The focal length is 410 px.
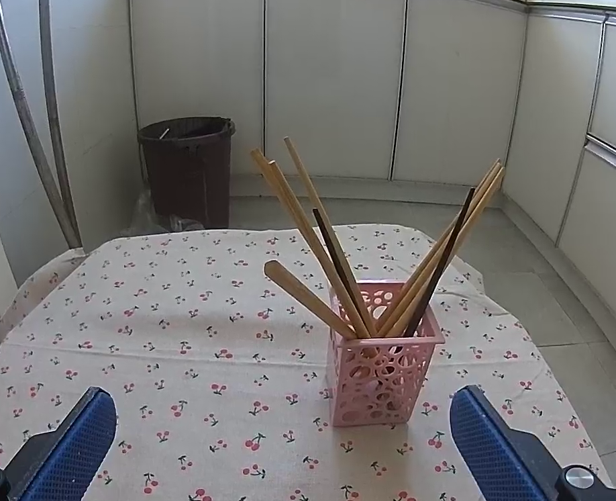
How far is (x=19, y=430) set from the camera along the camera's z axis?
28.2cm

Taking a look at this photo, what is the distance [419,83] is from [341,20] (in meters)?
0.300

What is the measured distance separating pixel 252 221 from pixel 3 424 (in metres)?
0.977

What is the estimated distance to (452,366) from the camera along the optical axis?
39.1cm

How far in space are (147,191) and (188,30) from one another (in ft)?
1.607

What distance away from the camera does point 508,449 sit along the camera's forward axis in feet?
0.248

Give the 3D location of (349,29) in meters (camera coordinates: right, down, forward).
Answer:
(0.127, -0.638, 1.075)

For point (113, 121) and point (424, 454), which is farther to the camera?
point (113, 121)

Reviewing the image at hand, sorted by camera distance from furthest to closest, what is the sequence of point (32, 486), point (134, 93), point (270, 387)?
point (134, 93) > point (270, 387) > point (32, 486)

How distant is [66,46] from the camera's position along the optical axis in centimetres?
71.1

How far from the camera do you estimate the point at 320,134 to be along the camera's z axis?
124.1 centimetres

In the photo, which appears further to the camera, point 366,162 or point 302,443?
point 366,162

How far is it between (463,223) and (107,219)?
0.949 metres

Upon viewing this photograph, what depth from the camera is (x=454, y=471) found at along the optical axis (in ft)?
0.938

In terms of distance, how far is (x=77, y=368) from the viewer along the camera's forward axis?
0.359 m

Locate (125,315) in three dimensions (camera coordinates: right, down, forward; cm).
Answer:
(-20.5, 7.1, 43.2)

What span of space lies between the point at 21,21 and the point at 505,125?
1350mm

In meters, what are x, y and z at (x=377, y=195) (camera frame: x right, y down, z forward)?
(0.232, -0.185, 1.362)

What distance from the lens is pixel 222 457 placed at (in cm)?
29.3

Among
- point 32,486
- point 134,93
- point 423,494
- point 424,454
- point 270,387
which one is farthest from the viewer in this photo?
point 134,93

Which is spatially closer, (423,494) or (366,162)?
(423,494)

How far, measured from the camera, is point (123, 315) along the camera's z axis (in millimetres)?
432

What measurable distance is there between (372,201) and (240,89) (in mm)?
558
